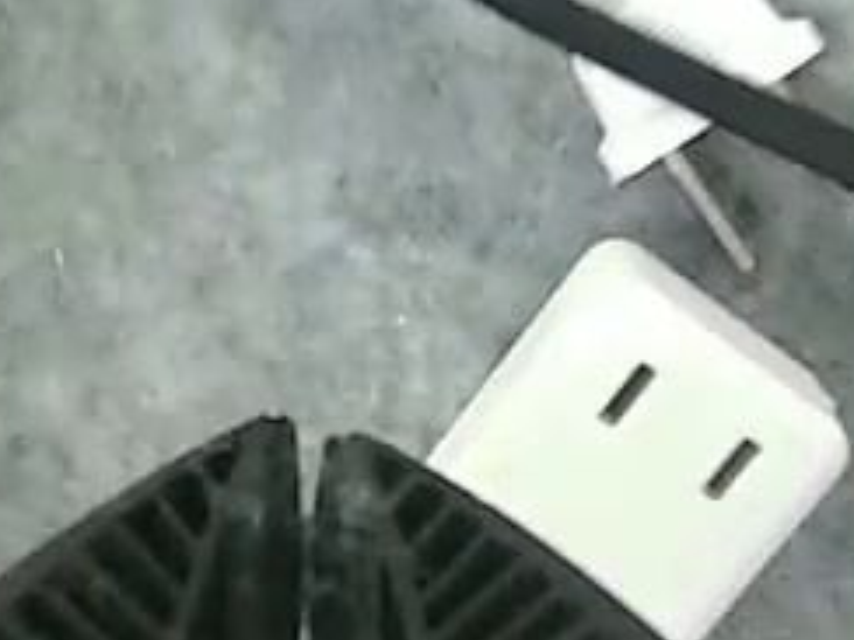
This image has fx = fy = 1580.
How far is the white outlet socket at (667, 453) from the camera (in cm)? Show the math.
Physical span ~ 3.2 cm
Endpoints: (514, 339), (783, 540)
Span in pixels = sqrt((783 - 514)**2 + (540 - 339)**2) = 336 px
Depth = focal length * physical span / span in pixels = 1580 * 3.2 / 336 = 15.0 cm
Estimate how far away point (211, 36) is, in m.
0.185
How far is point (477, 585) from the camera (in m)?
0.112
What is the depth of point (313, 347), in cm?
18.4
